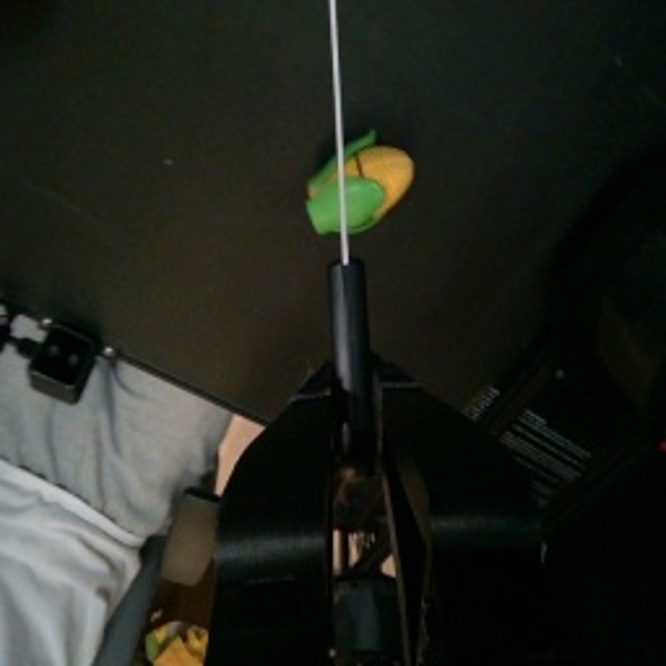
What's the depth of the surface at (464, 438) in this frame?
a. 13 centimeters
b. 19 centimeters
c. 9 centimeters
c
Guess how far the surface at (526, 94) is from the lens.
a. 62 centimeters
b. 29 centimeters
b
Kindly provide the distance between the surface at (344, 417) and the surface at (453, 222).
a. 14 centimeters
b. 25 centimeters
b
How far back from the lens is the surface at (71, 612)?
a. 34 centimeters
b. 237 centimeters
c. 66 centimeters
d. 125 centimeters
c
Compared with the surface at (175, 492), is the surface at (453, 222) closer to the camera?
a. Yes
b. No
a
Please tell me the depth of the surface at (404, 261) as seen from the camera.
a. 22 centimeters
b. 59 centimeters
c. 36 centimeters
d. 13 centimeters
c
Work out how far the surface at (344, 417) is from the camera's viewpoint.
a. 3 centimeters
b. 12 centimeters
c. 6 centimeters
b
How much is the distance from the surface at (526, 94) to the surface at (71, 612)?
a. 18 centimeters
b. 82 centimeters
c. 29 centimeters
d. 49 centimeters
b
